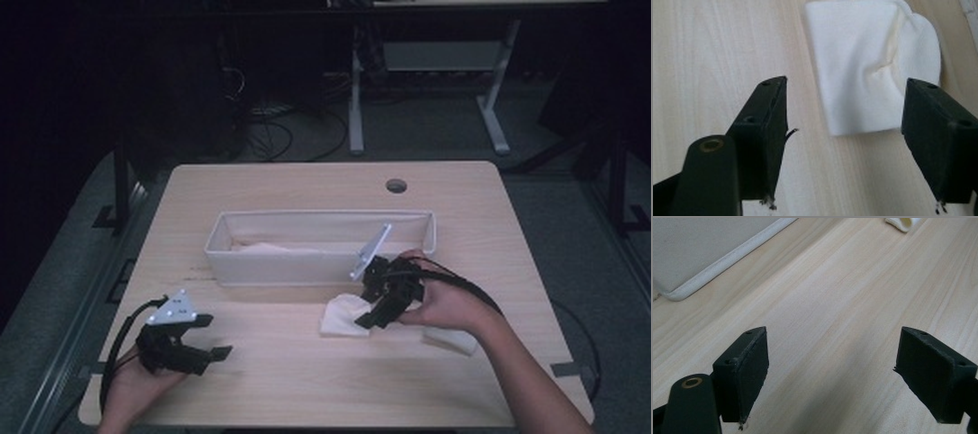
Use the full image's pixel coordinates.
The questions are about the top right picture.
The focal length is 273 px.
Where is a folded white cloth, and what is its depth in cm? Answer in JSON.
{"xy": [872, 74], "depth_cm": 17.7}
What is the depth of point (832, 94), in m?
0.177
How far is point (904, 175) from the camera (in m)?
0.166
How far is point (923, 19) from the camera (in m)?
0.176
